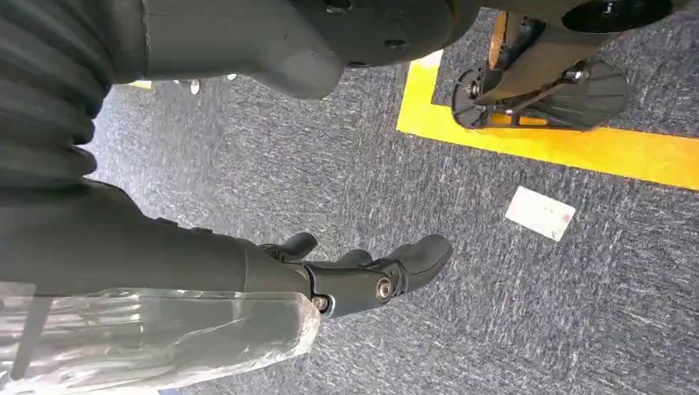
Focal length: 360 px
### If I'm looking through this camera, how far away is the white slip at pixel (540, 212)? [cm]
53.2

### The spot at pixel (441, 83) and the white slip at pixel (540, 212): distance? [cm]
26.9

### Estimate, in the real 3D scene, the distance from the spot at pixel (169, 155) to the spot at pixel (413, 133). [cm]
92.9

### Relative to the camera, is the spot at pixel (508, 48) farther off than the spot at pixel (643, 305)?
no

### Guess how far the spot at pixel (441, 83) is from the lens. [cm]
62.4

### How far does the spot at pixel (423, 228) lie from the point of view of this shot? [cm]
65.2

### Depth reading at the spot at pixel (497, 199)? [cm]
56.9

